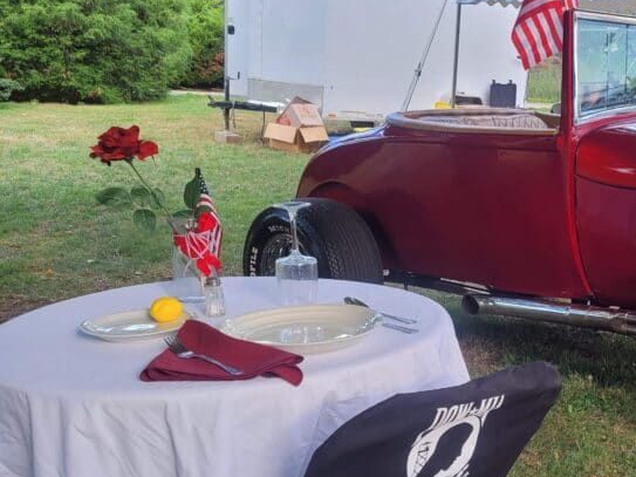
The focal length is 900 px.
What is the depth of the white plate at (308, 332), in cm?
219.7
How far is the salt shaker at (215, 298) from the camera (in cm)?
231.4
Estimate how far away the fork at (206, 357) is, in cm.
190.6
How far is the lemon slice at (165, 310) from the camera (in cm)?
217.8
